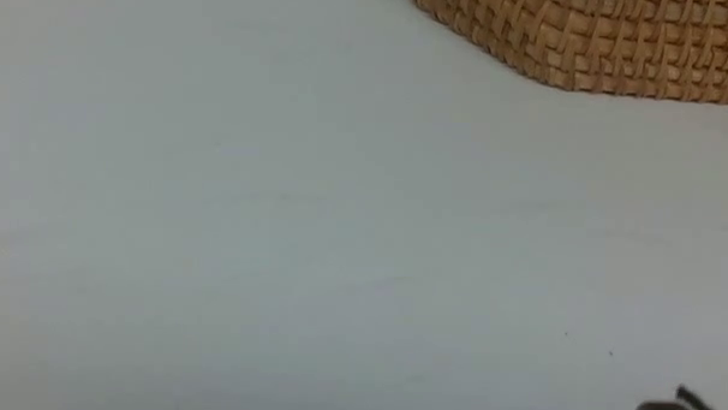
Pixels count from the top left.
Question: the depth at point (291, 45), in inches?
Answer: 12.9 in.

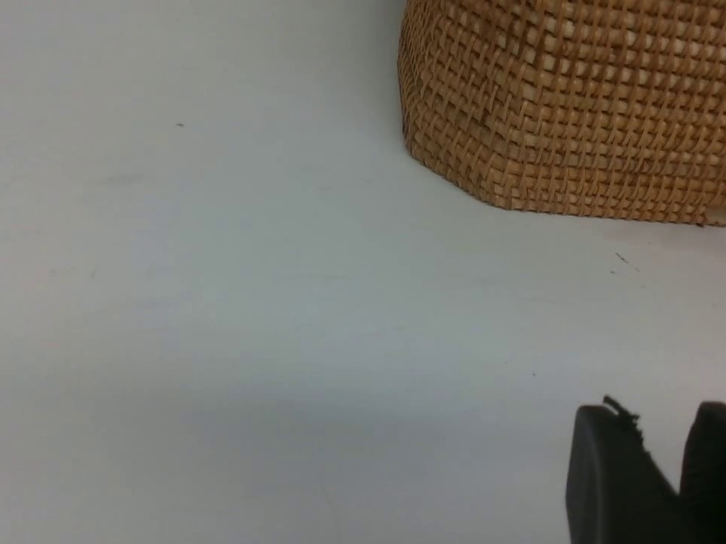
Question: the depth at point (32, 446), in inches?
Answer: 8.4 in.

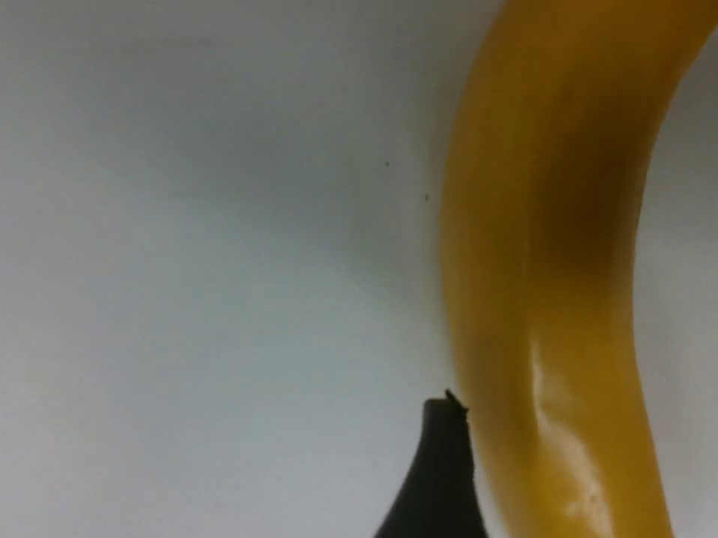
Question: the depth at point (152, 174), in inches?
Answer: 5.8 in.

